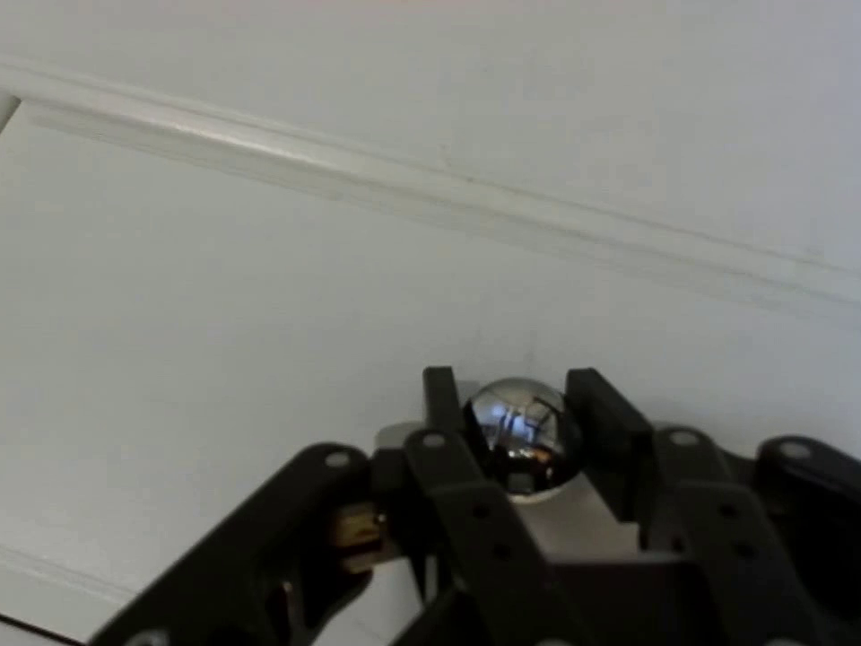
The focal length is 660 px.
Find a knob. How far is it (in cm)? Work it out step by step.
Location: (525, 431)
Opposite edges: (497, 380), (547, 490)
Size in the image = √((547 − 497)² + (490 − 380)²) = 121 px
Actual size ≈ 2.9 cm
Depth = focal length × actual size / size in the image = 660 × 2.9 / 121 = 15.8 cm
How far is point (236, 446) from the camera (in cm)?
18.7
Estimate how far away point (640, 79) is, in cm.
23.1
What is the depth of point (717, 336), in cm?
19.8
